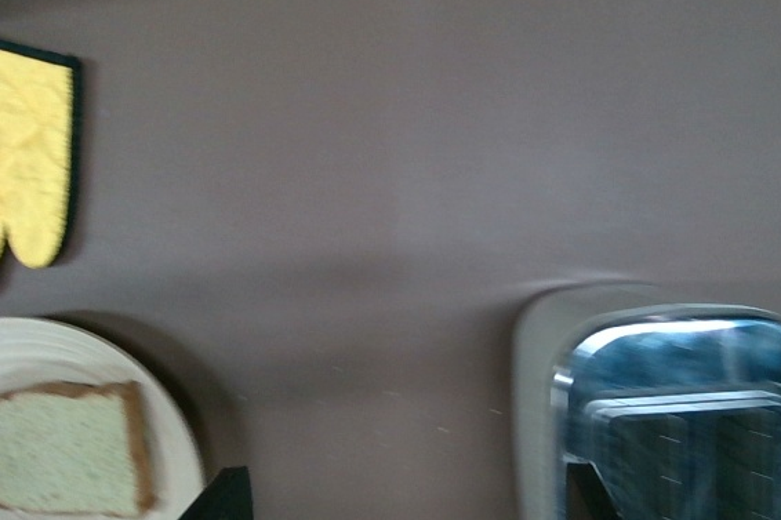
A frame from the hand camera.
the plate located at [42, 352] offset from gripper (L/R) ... Left 32.3 cm
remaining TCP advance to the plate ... 27.9 cm
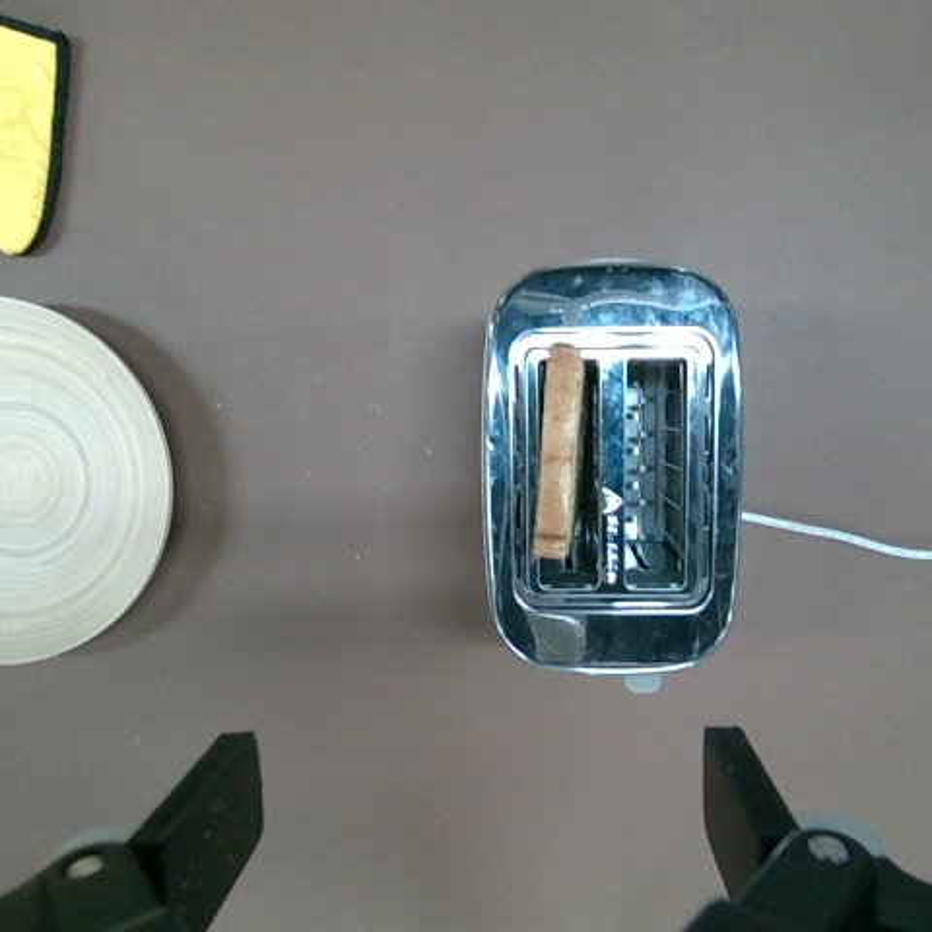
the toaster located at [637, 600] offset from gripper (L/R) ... Right 7.7 cm
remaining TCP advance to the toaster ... 28.6 cm
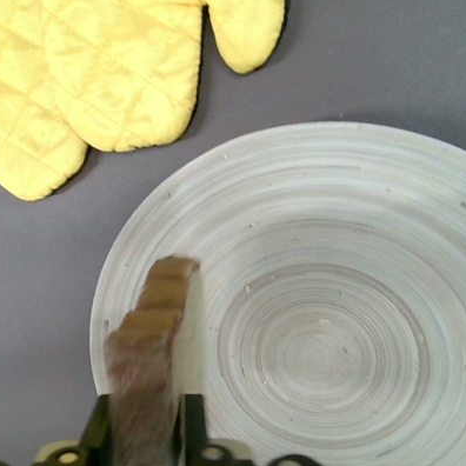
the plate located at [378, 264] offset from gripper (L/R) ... Right 12.6 cm
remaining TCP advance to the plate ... 10.2 cm
